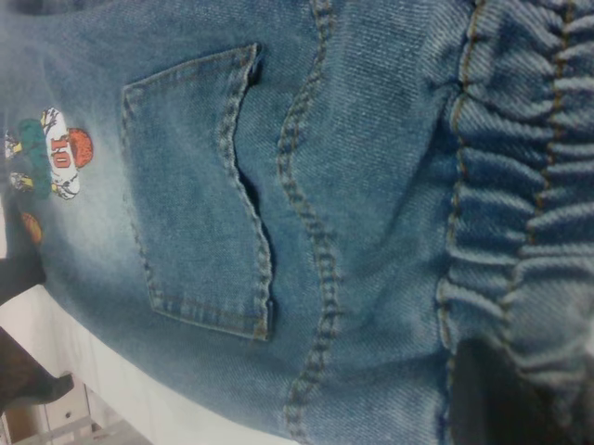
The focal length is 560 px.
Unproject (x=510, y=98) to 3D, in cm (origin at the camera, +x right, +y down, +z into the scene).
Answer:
(4.9, -2.9, 12.8)

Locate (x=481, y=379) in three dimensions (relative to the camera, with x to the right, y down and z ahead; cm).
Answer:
(3.5, 2.8, 10.5)

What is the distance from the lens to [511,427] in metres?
0.088

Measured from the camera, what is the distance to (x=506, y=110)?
13.0cm

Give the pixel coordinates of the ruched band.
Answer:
(520, 185)

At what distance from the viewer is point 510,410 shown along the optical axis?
0.093 meters

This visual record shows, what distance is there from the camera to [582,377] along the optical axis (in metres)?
0.110

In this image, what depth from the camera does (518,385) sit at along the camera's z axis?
0.102 metres

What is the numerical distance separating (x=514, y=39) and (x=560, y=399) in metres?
0.077

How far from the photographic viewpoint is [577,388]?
0.111 meters

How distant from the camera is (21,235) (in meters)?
0.437

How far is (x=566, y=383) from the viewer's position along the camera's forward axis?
0.377 ft
